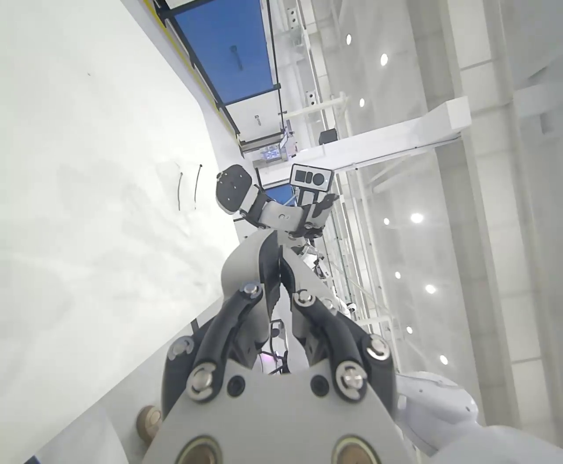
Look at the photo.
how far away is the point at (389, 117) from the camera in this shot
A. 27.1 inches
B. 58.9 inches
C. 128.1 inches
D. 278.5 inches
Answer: C
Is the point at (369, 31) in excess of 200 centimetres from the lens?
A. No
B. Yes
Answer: B
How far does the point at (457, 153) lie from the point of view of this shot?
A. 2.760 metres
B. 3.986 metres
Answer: A
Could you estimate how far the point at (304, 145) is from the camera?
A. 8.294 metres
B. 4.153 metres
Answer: B
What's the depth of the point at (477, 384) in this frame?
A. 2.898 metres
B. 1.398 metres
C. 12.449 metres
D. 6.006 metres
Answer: A
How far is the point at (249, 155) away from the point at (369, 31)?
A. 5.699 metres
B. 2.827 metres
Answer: B
